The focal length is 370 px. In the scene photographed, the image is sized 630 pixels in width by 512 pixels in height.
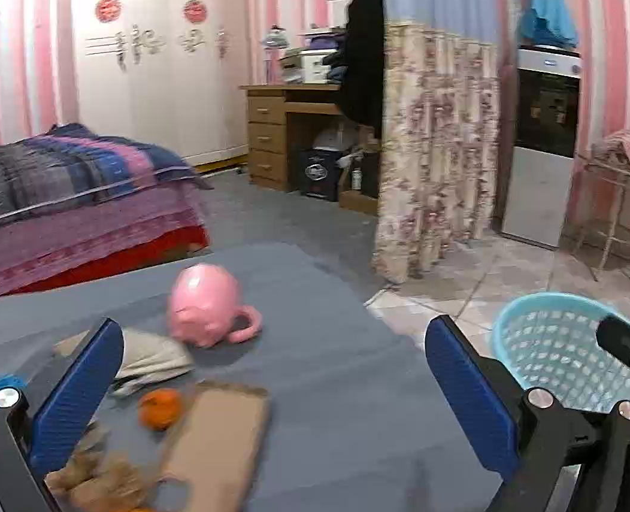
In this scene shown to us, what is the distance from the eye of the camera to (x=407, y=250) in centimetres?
133.2

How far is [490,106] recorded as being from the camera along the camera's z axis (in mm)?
1434

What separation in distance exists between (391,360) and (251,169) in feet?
8.136

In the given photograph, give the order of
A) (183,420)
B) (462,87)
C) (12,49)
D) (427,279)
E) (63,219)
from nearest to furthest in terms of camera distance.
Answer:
1. (183,420)
2. (63,219)
3. (462,87)
4. (427,279)
5. (12,49)

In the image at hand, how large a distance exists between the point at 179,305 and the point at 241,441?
160 mm

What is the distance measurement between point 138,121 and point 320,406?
8.781 feet

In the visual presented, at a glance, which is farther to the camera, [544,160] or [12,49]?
[12,49]

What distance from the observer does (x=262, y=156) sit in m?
2.564

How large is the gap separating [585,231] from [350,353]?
191.4 centimetres

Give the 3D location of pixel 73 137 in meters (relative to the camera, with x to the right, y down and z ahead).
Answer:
(-1.424, -0.682, 1.770)

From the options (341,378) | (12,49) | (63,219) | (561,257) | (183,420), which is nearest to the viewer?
(183,420)

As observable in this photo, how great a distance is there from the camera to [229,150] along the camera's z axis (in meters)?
3.090

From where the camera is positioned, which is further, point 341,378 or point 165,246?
point 165,246

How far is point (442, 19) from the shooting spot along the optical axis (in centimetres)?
105.1

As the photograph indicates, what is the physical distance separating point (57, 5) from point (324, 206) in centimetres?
270.7

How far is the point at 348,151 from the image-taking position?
7.493ft

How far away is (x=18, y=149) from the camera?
1.482m

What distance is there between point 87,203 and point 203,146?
6.596 feet

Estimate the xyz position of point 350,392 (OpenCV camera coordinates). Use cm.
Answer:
(3.6, 13.4, 34.5)

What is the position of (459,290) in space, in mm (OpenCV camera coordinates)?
(586, 146, 1417)

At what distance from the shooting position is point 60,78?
2.188 metres

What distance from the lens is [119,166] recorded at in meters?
1.142
